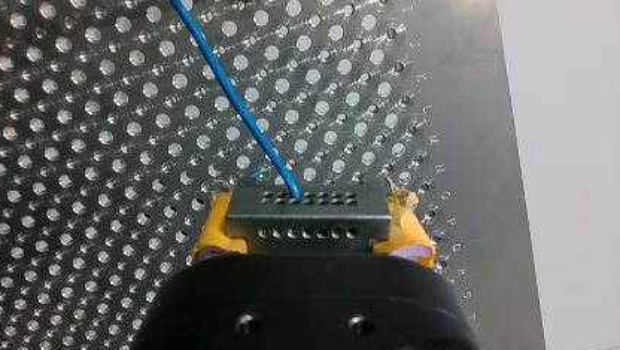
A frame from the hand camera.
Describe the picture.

A black gripper with yellow-wrapped fingers holds a grey metal piece with rows of holes, with a blue wire at it, over a perforated metal surface marked with letters along one side.

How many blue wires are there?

There is one blue wire.

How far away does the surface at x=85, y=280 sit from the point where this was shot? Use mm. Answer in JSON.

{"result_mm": 328}

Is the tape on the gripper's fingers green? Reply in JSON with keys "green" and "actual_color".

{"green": false, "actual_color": "yellow"}

